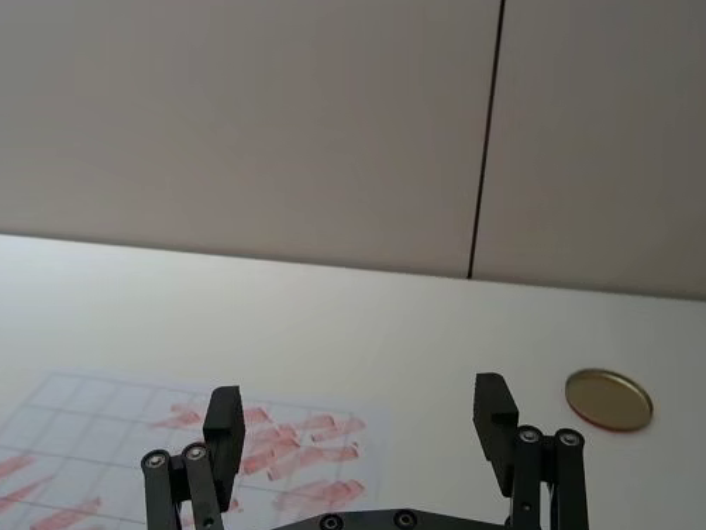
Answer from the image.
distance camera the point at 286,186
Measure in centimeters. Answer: The distance from the camera to the point at 286,186 is 55.8 centimeters.
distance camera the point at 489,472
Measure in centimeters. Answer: The distance from the camera to the point at 489,472 is 39.4 centimeters.
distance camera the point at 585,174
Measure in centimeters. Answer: The distance from the camera to the point at 585,174 is 49.8 centimeters.
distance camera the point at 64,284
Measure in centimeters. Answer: The distance from the camera to the point at 64,284 is 57.2 centimeters.
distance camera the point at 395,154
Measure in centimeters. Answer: The distance from the camera to the point at 395,154 is 52.0 centimeters.
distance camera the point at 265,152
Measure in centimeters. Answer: The distance from the camera to the point at 265,152 is 54.3 centimeters.
